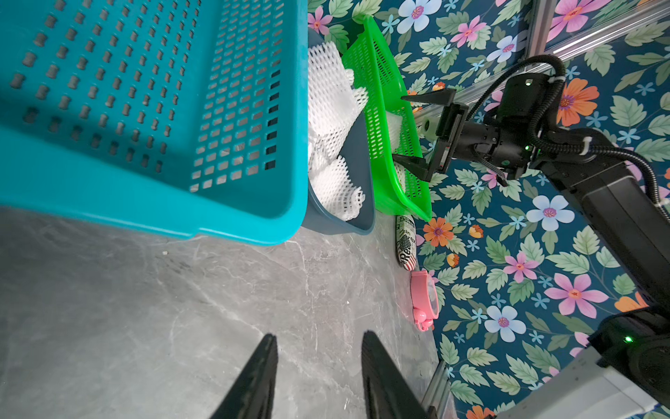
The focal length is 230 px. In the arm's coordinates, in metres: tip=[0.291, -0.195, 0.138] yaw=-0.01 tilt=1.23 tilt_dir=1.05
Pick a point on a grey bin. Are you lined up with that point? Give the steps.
Grey bin: at (322, 215)
Going straight down, the gripper lands at: (177, 345)
Error right in the picture ≈ 0.081 m
Error up in the picture ≈ 0.108 m
Picture right, in the arm's axes = (cos(yaw), sin(yaw)) = (cos(-0.01), sin(-0.01)) = (1.000, -0.010)
Picture up, in the arm's axes = (-sin(yaw), cos(yaw)) = (0.010, 1.000)
Move = error right * picture right + error up * picture up = 0.081 * (1.000, -0.010) + 0.108 * (0.010, 1.000) = (0.082, 0.107) m
New position = tip + move = (0.291, -0.195) + (0.082, 0.107) = (0.373, -0.088) m
Length of the move = sqrt(0.082^2 + 0.107^2) = 0.135 m
Lined up (within 0.02 m)? 0.135 >= 0.02, so no
